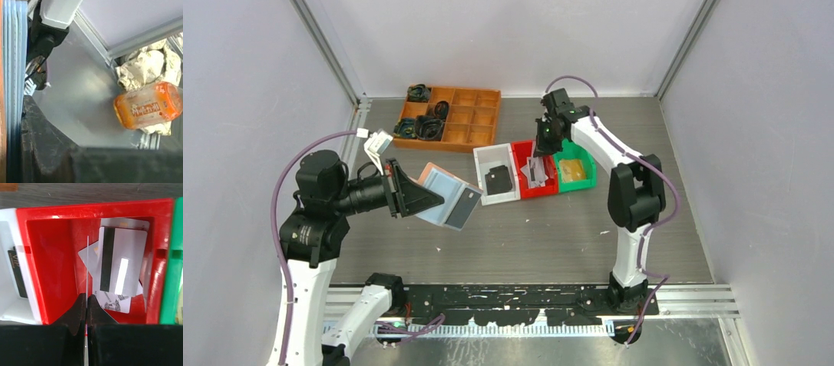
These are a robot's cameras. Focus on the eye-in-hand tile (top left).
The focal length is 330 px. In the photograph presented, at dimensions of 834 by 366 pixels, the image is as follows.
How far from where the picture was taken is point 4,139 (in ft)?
0.353

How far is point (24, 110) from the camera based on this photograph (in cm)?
11.3

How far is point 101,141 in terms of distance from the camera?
853 mm

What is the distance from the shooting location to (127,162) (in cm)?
3.6

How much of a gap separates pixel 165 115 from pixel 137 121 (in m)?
0.076

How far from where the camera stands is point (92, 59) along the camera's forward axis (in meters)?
0.939

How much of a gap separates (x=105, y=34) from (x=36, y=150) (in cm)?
92.0

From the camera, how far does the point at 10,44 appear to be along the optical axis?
0.379ft

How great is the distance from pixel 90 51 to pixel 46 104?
27.4 cm

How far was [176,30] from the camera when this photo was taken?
914 mm

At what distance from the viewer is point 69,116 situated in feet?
2.550

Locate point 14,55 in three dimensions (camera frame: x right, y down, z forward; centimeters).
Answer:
(-2.8, -1.3, 11.6)

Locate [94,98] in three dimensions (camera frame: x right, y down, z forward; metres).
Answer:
(0.005, 0.017, 0.888)

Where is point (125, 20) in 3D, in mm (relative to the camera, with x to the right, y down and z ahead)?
(89, -194, 939)

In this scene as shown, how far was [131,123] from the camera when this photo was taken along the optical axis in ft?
3.067
